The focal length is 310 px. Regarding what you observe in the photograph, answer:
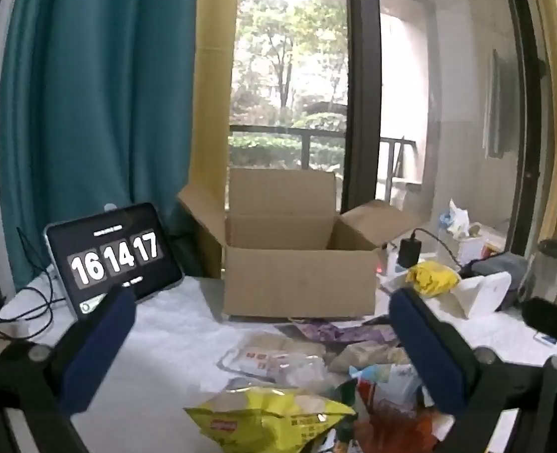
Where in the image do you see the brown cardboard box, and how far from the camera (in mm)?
(302,280), 490 mm

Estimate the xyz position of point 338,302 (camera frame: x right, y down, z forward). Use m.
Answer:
(0.102, 0.129, 0.499)

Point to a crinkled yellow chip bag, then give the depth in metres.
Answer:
(272, 425), 0.199 metres

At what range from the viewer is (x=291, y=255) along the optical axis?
490mm

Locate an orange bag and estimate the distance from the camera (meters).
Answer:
[396,445], 0.225 meters

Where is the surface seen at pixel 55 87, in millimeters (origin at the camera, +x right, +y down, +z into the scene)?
(-412, -250, 408)

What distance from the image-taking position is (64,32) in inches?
14.60

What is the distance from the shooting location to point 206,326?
0.477 metres

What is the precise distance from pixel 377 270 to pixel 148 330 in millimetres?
494

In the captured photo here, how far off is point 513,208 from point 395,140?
0.698 metres

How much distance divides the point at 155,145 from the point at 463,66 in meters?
0.993

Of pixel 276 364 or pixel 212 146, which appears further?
pixel 212 146

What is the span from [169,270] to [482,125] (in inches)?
44.49

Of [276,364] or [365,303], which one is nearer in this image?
[276,364]

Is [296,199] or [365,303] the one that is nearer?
[365,303]

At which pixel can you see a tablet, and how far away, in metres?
[112,258], 0.485 metres

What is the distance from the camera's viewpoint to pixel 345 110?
2.499 ft

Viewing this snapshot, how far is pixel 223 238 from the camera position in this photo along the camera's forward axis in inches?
20.32

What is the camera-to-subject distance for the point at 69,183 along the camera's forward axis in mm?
489

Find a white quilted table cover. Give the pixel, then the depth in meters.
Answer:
(172,330), 0.450 meters

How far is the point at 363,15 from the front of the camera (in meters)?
0.623

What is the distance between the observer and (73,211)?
50.8cm
